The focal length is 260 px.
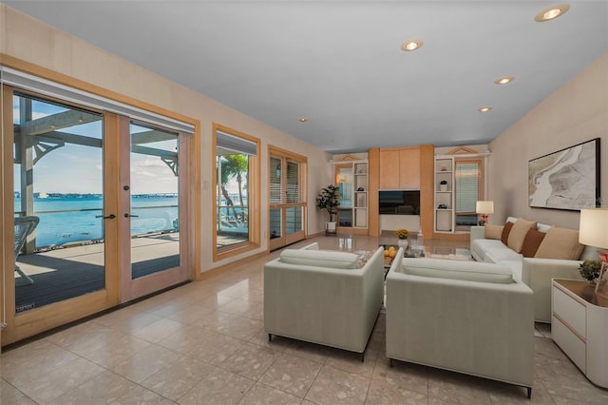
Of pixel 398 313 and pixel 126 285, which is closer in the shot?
pixel 398 313

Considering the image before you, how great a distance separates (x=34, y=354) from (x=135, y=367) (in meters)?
0.88

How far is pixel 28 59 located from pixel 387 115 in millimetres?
4548

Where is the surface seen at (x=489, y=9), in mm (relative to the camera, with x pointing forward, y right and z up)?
(2021, 1442, 1494)

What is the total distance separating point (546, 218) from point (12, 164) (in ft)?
20.1

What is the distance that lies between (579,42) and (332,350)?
3581 mm

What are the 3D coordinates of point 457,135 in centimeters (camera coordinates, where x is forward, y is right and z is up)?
(610, 359, 157)

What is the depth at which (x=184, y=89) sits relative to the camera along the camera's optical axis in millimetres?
3518

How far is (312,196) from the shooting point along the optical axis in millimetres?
7531

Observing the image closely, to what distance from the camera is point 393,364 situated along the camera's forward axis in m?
1.87

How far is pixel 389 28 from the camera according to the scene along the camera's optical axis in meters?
2.25

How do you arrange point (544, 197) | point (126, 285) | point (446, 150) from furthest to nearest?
point (446, 150) > point (544, 197) > point (126, 285)

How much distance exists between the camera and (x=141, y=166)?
3180 millimetres

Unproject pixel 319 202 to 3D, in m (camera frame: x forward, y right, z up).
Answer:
(7.83, 0.47, 0.01)

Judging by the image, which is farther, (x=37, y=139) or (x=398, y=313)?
(x=37, y=139)

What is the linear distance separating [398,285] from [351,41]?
7.17ft

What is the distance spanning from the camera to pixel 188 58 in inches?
109

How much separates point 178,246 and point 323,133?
3.93m

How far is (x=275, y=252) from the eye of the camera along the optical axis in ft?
18.7

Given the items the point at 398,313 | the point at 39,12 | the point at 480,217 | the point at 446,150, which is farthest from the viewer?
the point at 446,150

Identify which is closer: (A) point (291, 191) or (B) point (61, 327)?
(B) point (61, 327)

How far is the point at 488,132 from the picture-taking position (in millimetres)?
5820

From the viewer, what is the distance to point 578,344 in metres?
1.81
